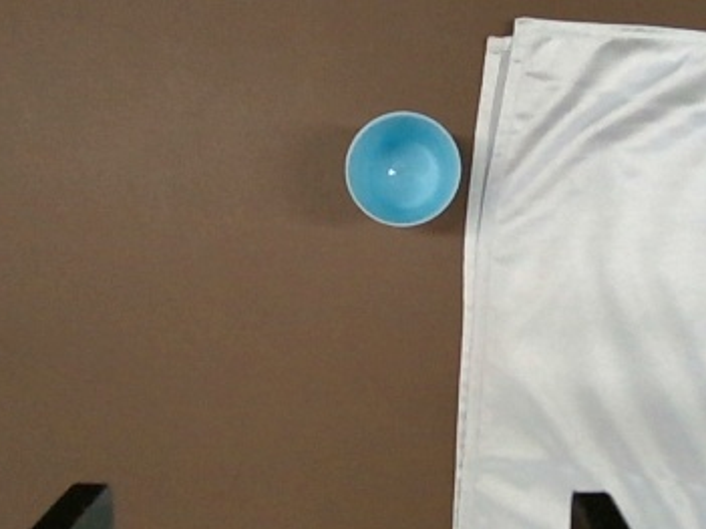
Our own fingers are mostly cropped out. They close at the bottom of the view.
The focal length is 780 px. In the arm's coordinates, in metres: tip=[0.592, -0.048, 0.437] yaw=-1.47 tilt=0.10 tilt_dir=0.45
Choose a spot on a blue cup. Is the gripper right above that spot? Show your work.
Blue cup: pixel (401, 161)
Spot straight below the gripper: (401, 315)
Gap right in the image ≈ 0.003 m
Gap up in the image ≈ 0.118 m
Image right, in the arm's axes = (cos(yaw), sin(yaw)) = (cos(-1.47), sin(-1.47)) = (0.101, -0.995)
Image up, in the arm's axes = (-sin(yaw), cos(yaw)) = (0.995, 0.101)
Move = gap right × image right + gap up × image up = 0.003 × (0.101, -0.995) + 0.118 × (0.995, 0.101) = (0.118, 0.009) m
Target = tip + move = (0.592, -0.048) + (0.118, 0.009) = (0.710, -0.039) m
Length of the move = √(0.118² + 0.009²) = 0.118 m
Lined up (within 0.02 m)? 0.118 ≥ 0.02, so no
